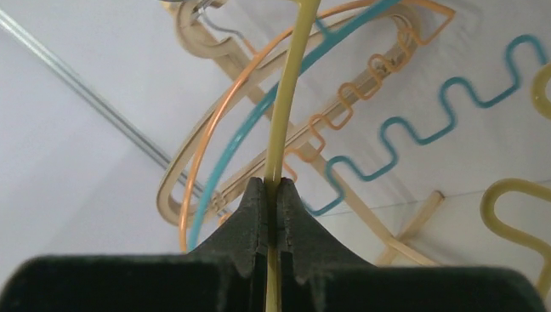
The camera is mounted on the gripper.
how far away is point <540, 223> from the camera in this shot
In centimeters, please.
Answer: 55.7 cm
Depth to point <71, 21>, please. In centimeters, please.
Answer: 79.9 cm
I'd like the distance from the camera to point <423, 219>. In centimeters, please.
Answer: 71.7 cm
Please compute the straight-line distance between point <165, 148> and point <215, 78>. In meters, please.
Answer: 0.386 m
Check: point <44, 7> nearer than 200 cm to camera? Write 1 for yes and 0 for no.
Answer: 1
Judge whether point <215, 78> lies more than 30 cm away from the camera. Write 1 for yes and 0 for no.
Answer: 1
